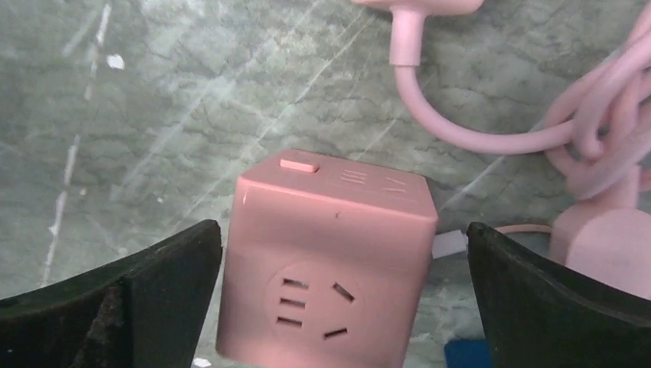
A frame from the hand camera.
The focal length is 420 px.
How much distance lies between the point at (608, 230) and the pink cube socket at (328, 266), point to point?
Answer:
I get 9.1 centimetres.
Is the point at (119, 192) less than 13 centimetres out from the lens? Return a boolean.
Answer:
false
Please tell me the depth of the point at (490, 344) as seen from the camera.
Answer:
About 11.9 centimetres from the camera.
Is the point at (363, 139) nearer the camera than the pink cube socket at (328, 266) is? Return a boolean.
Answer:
false
